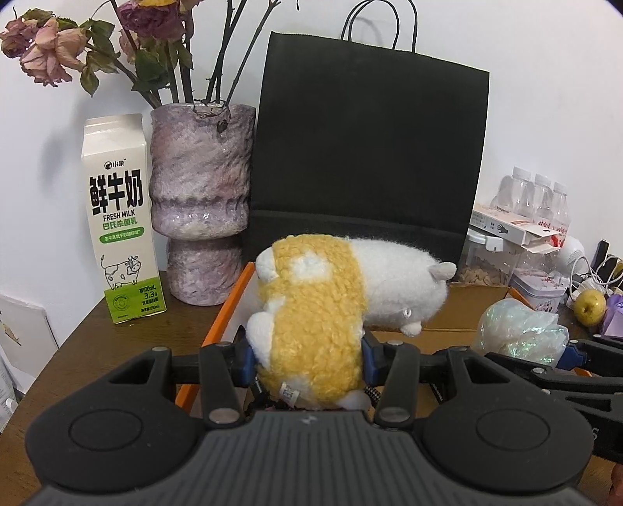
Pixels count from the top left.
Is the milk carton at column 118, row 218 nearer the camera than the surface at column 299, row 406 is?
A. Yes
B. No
B.
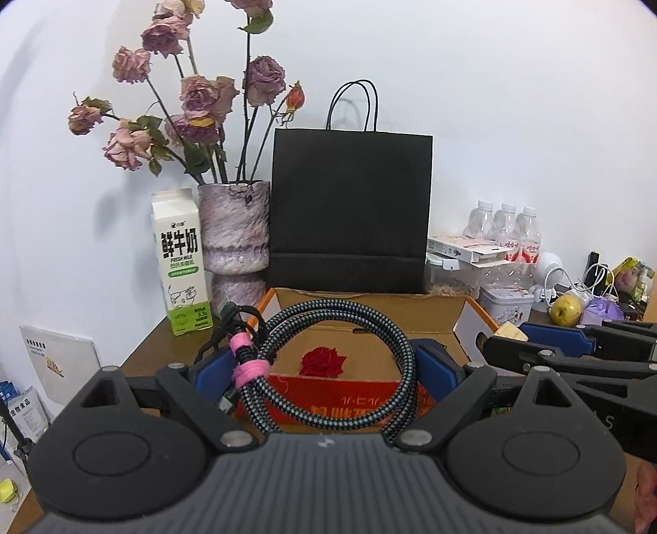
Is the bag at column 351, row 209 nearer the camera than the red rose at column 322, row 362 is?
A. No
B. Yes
A.
